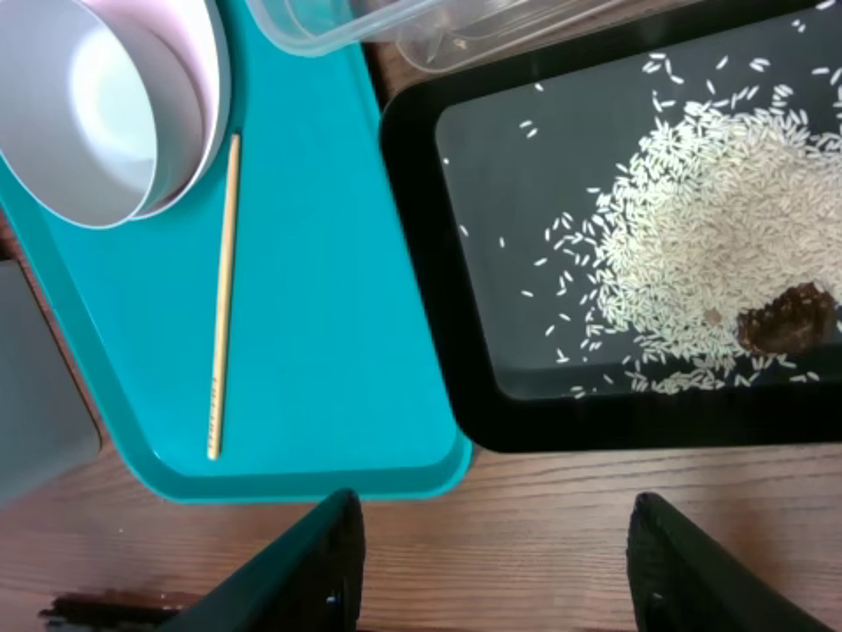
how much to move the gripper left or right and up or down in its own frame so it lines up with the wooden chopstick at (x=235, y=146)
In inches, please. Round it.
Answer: 6 in to the left; 1 in up
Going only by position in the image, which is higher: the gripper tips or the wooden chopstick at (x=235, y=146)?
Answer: The wooden chopstick at (x=235, y=146)
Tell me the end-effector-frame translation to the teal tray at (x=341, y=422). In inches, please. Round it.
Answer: 4 in to the left; 6 in down; 9 in forward
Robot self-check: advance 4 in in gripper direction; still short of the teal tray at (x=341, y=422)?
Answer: Yes
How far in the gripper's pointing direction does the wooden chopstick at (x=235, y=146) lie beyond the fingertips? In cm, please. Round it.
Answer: 26 cm
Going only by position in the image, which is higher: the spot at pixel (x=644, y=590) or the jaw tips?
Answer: The jaw tips
